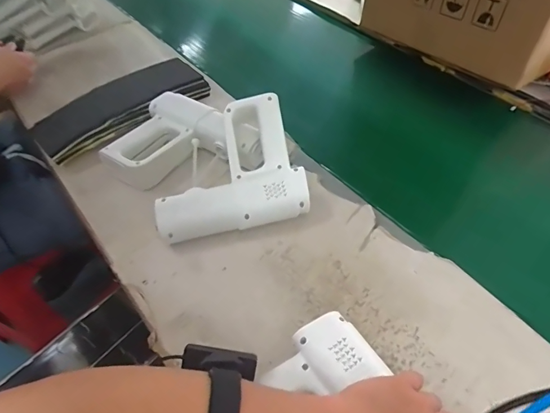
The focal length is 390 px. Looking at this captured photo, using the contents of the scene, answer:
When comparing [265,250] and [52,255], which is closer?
[265,250]

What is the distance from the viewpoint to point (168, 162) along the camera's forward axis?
0.64m

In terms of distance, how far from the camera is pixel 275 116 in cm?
58.2

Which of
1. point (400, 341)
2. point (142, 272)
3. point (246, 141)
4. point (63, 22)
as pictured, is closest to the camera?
point (400, 341)

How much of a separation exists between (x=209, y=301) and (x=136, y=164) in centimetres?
24.7

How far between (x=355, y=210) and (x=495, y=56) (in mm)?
418

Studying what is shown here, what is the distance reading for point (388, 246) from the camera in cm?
53.2

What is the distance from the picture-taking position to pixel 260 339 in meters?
0.46

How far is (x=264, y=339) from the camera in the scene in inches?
18.16

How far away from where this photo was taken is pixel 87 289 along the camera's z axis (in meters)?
1.18

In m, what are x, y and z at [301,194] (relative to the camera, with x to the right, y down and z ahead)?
(0.036, -0.017, 0.538)

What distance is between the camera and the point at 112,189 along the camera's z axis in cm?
64.3

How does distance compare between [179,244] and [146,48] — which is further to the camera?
[146,48]

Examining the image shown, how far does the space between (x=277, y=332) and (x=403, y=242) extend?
8.42 inches

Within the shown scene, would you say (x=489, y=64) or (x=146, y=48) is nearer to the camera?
(x=489, y=64)

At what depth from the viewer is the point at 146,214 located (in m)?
0.60

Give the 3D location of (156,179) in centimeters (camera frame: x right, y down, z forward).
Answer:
(-19.5, -4.4, 64.1)

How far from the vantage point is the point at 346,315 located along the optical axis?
48.0 cm

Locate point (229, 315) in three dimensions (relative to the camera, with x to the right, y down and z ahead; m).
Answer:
(-0.056, 0.135, 0.482)

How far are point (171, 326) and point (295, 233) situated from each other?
204 mm

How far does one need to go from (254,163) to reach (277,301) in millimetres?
229

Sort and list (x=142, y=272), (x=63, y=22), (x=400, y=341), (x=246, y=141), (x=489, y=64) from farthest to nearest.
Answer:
(x=63, y=22) > (x=489, y=64) > (x=246, y=141) > (x=142, y=272) > (x=400, y=341)
